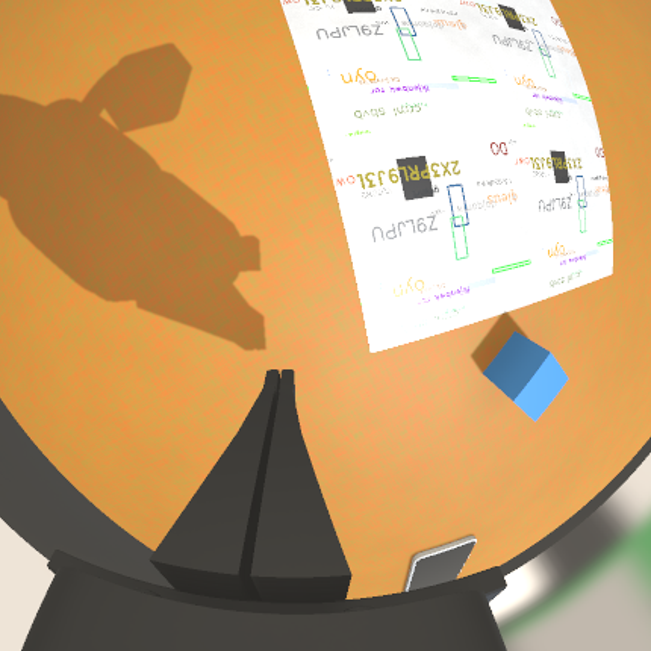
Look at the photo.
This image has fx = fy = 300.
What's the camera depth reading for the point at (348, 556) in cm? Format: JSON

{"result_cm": 22.7}

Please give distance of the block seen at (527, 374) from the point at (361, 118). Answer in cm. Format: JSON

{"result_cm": 15.5}

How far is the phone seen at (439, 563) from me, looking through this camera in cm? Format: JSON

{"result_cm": 24.6}

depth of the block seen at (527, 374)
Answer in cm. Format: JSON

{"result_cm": 13.8}

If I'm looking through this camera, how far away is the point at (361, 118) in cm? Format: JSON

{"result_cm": 11.6}

